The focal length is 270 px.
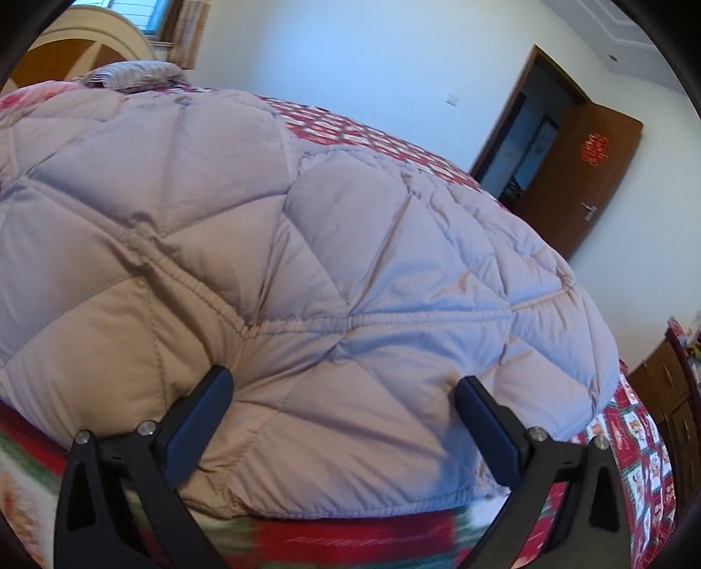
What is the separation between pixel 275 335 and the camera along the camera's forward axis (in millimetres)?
103

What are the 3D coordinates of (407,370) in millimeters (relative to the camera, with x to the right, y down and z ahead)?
(26, 28, 101)

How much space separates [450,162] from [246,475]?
1349 mm

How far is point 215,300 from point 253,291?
16mm

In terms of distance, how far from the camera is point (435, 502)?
0.07 m

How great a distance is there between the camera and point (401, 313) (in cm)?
10.9

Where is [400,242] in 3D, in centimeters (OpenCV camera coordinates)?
(2.8, -2.7, 12.5)

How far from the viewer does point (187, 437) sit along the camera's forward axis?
0.208 feet

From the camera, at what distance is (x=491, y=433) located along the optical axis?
2.82 inches

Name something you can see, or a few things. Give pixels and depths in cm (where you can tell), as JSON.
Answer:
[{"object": "brown door", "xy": [583, 175]}, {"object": "jacket", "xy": [307, 272], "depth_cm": 11.3}]

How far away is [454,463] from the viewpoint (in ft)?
0.27

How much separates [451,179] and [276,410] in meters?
0.81

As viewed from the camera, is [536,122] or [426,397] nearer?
[426,397]

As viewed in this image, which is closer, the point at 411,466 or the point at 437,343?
the point at 411,466

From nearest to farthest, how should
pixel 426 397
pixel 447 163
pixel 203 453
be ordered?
pixel 203 453
pixel 426 397
pixel 447 163

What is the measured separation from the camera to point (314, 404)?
9.2 centimetres

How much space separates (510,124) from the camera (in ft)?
9.00

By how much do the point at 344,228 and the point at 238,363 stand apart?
7.7cm
